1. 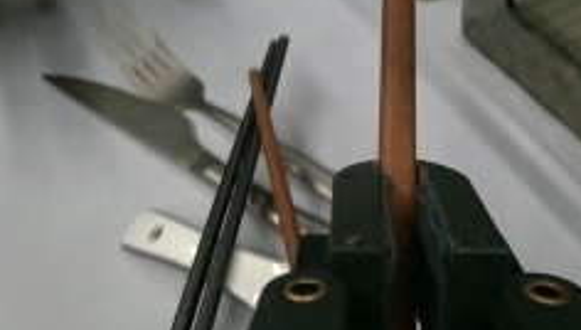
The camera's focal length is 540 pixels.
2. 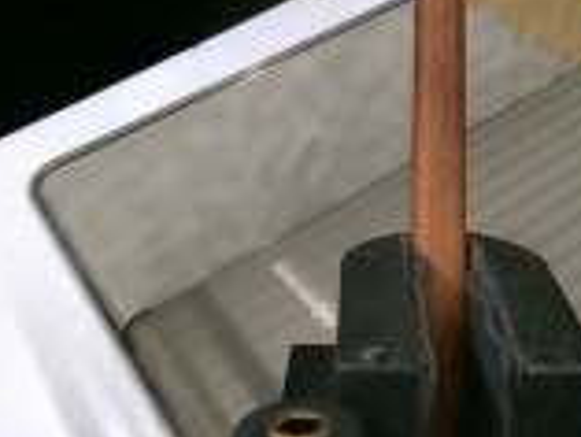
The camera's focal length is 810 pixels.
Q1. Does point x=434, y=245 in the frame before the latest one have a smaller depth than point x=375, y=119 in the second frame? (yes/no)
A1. Yes.

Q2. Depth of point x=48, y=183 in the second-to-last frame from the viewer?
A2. Approximately 23.8 cm.

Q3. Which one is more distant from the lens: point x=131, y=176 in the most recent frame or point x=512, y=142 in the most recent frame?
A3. Point x=512, y=142 in the most recent frame.

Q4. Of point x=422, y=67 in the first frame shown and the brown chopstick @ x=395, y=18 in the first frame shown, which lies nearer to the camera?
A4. The brown chopstick @ x=395, y=18 in the first frame shown.

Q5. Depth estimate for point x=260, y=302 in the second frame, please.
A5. Approximately 29.9 cm.

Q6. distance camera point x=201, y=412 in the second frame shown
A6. Approximately 27.0 cm.

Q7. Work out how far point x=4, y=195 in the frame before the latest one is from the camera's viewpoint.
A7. Approximately 23.9 cm.

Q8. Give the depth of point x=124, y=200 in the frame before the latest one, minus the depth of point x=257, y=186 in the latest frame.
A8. -8.0 cm.

